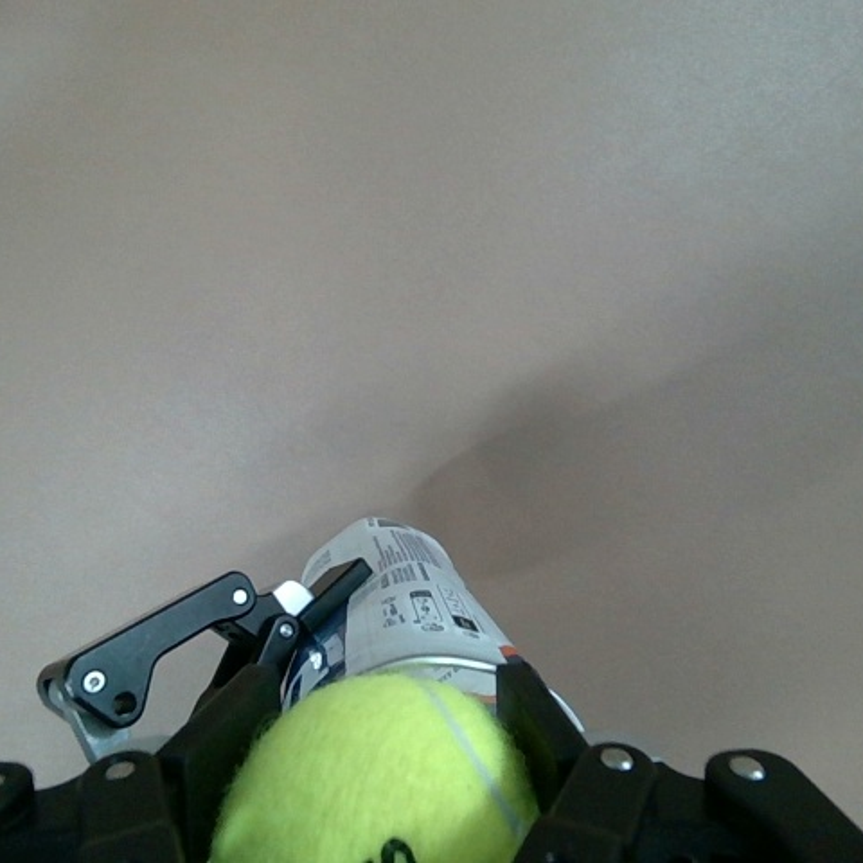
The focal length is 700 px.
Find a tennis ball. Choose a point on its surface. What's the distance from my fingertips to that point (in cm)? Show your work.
Where the fingertips would meet: pixel (388, 687), depth ≈ 16.4 cm
Tennis ball: pixel (391, 768), depth ≈ 10.7 cm
Ahead = object depth - fingertip depth = 10.7 - 16.4 = -5.7 cm
Right of the fingertips ≈ 0.4 cm
Down from the fingertips ≈ -0.8 cm
Straight-line distance = √(ahead² + right² + down²) = √((-5.7)² + 0.4² + (-0.8)²) = 5.8 cm
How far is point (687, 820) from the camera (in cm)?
9.5
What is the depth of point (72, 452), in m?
0.418
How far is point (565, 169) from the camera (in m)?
0.335
